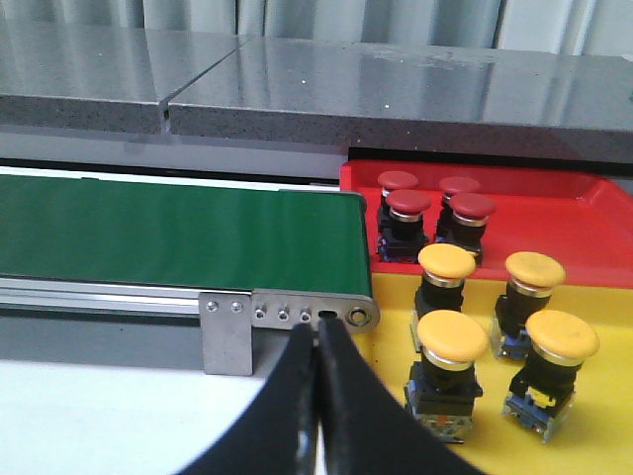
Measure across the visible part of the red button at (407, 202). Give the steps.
True span ~ 3.6 cm
Edges: (387, 202), (430, 202)
Span in pixels = 430 - 387 = 43 px
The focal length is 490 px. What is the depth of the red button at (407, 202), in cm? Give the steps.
Distance = focal length * true span / span in pixels = 490 * 3.6 / 43 = 41.0 cm
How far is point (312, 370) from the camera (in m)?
0.089
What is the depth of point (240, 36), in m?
1.096
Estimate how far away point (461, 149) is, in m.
0.576
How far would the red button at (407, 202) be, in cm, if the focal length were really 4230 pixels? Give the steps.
Distance = focal length * true span / span in pixels = 4230 * 3.6 / 43 = 354.1 cm
